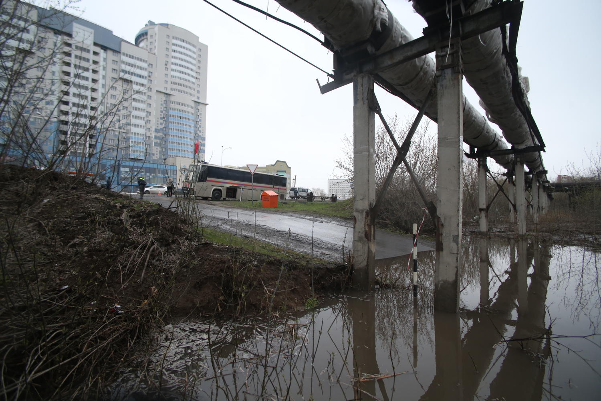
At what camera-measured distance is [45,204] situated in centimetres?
310

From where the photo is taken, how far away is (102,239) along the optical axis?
11.6ft

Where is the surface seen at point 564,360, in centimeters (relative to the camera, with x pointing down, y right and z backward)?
(151, 250, -274)

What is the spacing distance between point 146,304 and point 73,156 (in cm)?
176

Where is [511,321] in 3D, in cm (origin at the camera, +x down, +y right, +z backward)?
(156, 272, -374)

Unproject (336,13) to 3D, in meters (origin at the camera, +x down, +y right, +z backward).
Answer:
(-2.35, 0.45, -3.65)

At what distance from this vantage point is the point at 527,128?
9.28 metres

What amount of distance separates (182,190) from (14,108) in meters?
2.62

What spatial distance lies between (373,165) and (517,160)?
432 inches

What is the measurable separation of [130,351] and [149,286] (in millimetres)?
781

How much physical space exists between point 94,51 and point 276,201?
7455cm

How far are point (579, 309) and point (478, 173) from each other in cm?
913

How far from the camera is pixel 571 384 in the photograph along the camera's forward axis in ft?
7.71

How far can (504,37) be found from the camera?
190 inches

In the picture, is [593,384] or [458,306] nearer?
[593,384]

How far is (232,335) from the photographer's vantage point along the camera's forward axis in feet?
9.70

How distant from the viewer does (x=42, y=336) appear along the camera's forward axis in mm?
1881

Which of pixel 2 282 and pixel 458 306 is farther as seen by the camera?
pixel 458 306

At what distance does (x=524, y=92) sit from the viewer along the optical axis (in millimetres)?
7180

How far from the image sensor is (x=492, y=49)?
4.58m

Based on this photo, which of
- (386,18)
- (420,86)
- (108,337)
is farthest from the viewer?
(420,86)

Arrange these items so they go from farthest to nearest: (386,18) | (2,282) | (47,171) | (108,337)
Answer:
(386,18) → (47,171) → (108,337) → (2,282)

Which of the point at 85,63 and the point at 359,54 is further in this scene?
the point at 359,54
